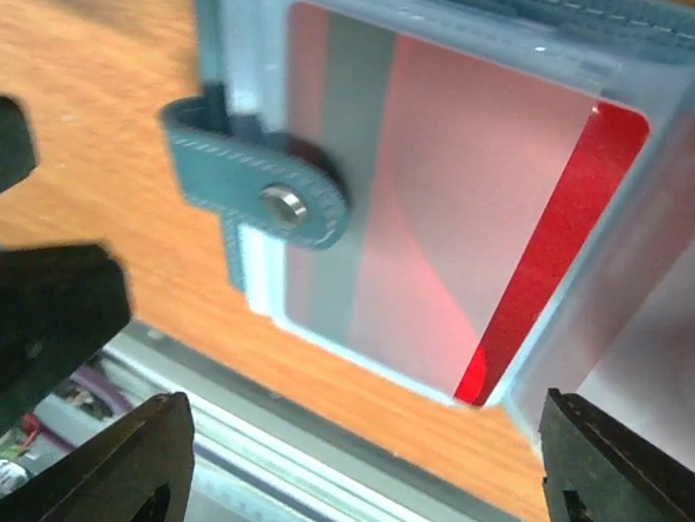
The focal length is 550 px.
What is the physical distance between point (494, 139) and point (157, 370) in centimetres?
21.7

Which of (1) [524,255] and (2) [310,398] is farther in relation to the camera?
(2) [310,398]

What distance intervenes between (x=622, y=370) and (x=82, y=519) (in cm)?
8.5

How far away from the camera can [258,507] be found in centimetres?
31.4

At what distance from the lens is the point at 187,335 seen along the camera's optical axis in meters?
0.211

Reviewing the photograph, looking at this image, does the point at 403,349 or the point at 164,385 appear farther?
the point at 164,385

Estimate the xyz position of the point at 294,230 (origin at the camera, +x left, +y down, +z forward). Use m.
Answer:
(0.010, -0.006, 0.107)

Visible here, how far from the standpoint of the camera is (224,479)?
0.307 meters

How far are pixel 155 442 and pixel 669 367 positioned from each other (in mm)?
82

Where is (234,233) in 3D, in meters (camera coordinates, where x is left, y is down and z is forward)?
(0.028, -0.007, 0.137)

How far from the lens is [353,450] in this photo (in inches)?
9.12

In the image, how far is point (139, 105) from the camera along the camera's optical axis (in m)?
0.132

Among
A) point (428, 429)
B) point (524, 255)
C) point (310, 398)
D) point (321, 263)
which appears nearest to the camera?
point (524, 255)

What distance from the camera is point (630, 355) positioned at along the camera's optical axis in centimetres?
9.2

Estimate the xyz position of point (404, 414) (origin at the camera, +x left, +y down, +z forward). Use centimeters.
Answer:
(-1.9, 4.9, 17.7)

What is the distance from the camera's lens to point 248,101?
0.097 m

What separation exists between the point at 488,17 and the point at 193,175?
6.8 centimetres

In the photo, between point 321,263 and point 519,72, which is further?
point 321,263

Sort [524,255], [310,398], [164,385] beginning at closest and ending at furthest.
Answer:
[524,255]
[310,398]
[164,385]

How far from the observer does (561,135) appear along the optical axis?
0.074 m

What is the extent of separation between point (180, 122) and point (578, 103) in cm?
7.6

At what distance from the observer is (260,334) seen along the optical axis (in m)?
0.184

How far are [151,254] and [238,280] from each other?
1.88 inches
